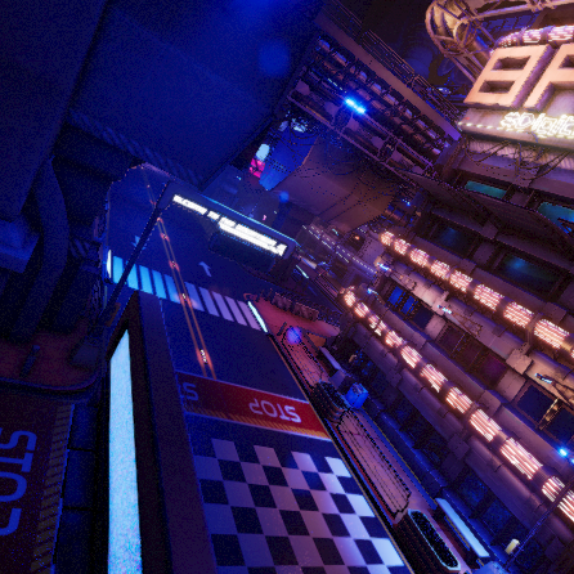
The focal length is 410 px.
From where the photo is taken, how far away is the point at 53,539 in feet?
31.5

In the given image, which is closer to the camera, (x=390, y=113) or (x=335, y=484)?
(x=335, y=484)

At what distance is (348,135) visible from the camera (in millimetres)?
31480

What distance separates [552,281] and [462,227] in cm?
573

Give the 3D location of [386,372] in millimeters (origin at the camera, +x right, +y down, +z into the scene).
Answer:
(5696, 4768, 23916)

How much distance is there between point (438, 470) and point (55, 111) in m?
21.0

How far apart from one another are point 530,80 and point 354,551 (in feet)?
74.1

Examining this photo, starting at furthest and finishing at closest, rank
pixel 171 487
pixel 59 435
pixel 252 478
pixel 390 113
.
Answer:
pixel 390 113 > pixel 252 478 > pixel 59 435 > pixel 171 487

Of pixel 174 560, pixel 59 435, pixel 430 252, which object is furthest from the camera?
pixel 430 252

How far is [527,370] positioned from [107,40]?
1940 cm

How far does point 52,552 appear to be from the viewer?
30.7ft

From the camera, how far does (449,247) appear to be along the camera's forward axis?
2390 cm

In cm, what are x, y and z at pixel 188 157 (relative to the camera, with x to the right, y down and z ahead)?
(-344, -457, 1410)

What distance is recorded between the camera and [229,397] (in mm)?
18391

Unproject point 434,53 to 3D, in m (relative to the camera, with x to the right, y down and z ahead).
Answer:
(23.65, -37.63, 63.21)

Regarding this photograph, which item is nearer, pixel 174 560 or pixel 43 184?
pixel 174 560

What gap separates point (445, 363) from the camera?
21.0 metres

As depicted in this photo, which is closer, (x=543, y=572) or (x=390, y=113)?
(x=543, y=572)

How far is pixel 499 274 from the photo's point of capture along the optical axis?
67.8 ft

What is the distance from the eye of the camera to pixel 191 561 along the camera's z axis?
2238 mm

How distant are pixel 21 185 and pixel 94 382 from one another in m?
7.15

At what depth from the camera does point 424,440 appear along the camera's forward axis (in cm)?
2128

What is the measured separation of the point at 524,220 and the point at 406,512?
12766 mm
